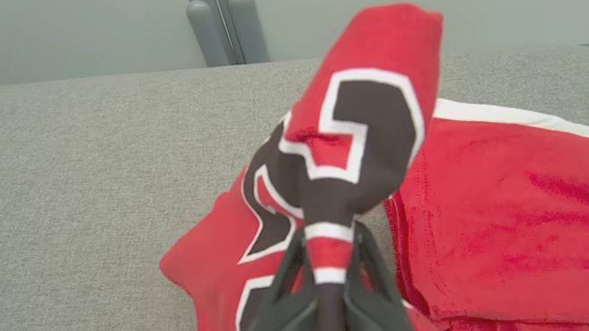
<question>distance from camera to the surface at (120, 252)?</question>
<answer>The depth is 11.8 inches.</answer>
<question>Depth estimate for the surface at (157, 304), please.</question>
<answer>Around 10.8 inches.</answer>
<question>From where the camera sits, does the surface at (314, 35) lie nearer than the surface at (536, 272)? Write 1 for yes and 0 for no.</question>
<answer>0</answer>
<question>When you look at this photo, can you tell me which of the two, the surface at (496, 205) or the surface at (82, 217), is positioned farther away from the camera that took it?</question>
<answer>The surface at (82, 217) is deeper.</answer>
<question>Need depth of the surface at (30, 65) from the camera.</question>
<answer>That's 29.0 inches.</answer>
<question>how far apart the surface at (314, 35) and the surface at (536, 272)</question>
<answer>It's about 20.2 inches.</answer>
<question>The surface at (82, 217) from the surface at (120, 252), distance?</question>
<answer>Roughly 1.8 inches in a straight line.</answer>
